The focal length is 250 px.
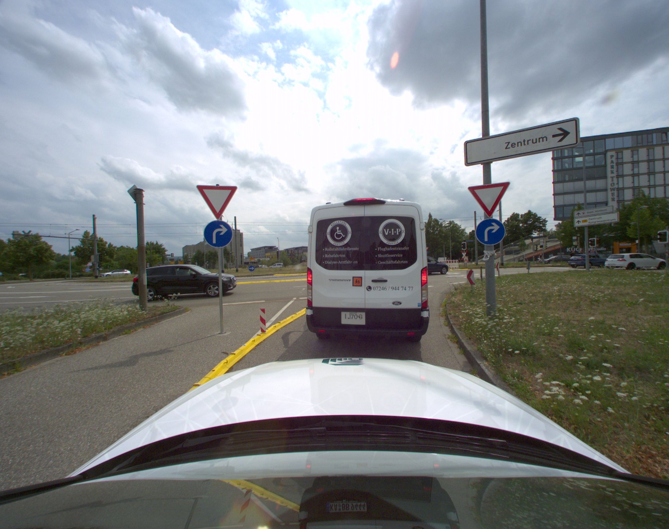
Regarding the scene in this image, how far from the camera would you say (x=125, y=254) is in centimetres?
7804

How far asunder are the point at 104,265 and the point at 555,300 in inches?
3724

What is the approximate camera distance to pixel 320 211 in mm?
4176

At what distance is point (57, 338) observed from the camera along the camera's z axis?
15.1ft

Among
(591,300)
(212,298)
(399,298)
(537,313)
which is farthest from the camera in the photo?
(212,298)

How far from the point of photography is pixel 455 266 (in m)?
27.7

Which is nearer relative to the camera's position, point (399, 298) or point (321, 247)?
point (399, 298)

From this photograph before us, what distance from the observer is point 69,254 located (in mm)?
51739

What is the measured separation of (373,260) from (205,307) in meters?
7.33

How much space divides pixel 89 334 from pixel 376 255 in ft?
19.2

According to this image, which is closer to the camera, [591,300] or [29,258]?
[591,300]

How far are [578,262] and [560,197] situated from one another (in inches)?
1928

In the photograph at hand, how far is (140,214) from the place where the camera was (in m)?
7.57

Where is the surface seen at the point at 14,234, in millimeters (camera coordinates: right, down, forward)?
(-40247, -3488, 31018)

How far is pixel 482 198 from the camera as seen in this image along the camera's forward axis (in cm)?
567

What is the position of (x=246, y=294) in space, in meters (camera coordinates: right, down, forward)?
(-4.31, 1.46, 11.68)

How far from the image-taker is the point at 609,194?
193 feet

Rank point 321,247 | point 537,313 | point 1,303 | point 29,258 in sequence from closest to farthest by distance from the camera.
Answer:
1. point 321,247
2. point 537,313
3. point 1,303
4. point 29,258

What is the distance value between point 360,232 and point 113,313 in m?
6.39

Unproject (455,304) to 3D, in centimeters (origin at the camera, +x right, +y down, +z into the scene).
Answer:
(330, 115, 712)

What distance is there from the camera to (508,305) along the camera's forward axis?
6.16 metres

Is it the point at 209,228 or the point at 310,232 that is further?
the point at 209,228

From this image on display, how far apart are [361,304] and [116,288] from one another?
2020 centimetres
